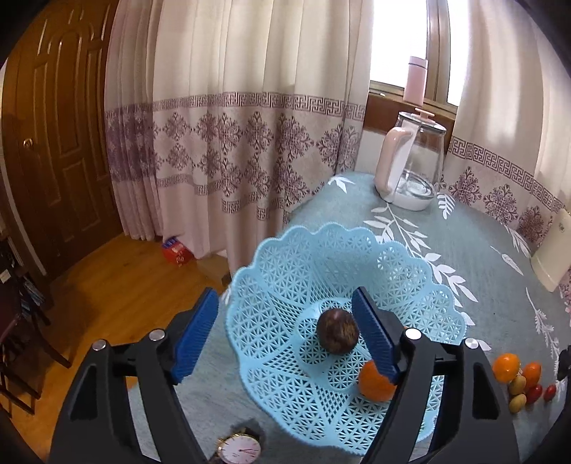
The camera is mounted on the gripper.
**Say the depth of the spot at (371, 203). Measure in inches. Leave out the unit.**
15.8

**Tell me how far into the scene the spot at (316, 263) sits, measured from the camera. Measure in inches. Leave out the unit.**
8.9

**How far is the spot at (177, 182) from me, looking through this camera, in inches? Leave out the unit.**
40.9

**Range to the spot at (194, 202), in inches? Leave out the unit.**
41.0

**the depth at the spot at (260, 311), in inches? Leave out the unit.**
6.8

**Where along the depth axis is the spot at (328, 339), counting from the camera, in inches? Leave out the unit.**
6.2

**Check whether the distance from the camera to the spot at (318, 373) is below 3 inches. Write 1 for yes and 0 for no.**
0

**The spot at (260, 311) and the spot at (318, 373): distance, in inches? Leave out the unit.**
2.9

